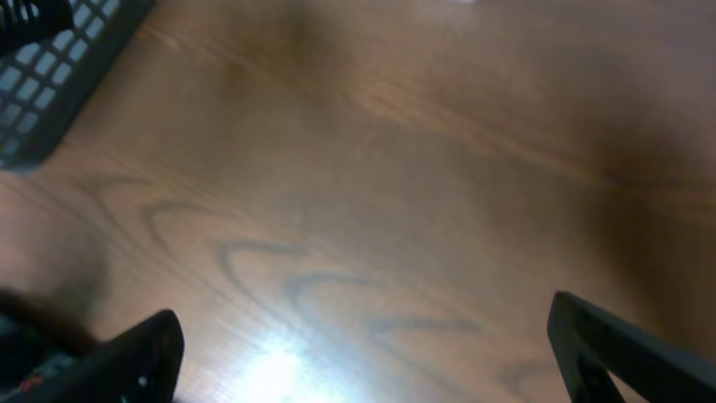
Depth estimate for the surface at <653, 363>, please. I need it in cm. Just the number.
6.2
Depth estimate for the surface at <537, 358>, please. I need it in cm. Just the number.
34.7
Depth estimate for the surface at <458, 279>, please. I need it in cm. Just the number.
37.6
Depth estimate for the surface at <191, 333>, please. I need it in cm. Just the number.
40.1
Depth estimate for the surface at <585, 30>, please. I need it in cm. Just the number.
42.4
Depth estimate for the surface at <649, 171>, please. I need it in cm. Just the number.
37.5
